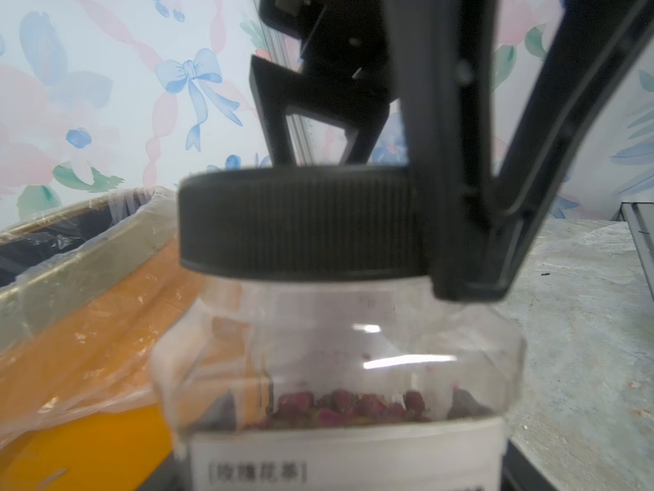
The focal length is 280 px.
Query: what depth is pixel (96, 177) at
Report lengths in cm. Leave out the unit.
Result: 49.3
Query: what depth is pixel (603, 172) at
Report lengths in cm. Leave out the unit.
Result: 48.2
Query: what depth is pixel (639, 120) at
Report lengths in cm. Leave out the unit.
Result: 42.6
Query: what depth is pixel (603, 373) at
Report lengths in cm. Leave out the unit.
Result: 27.3
